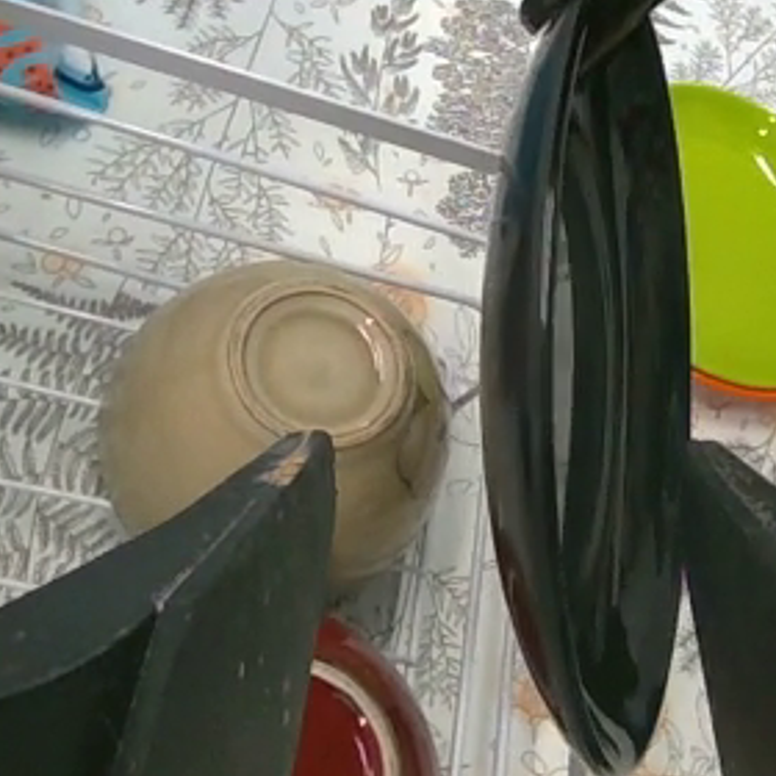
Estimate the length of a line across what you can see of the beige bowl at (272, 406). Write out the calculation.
Physical span ≈ 10.3 cm
Edge pixels: (114, 367), (447, 455)
Apparent span = sqrt((447 - 114)^2 + (455 - 367)^2) = 344 px
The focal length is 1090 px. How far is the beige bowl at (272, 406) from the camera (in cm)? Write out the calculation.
Depth = focal length * physical span / apparent span = 1090 * 10.3 / 344 = 32.6 cm
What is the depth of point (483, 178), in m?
0.47
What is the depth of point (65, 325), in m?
0.37
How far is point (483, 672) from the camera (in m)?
0.37
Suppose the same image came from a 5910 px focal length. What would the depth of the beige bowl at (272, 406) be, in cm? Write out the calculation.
Depth = focal length * physical span / apparent span = 5910 * 10.3 / 344 = 177.0 cm
